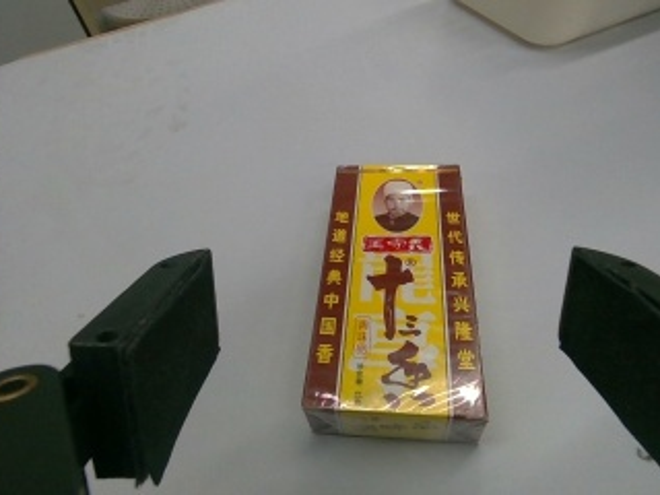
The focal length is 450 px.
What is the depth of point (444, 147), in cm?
25.7
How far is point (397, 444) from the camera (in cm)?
15.7
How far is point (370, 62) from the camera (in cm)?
32.6
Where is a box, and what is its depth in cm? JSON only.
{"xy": [392, 382], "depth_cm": 14.7}
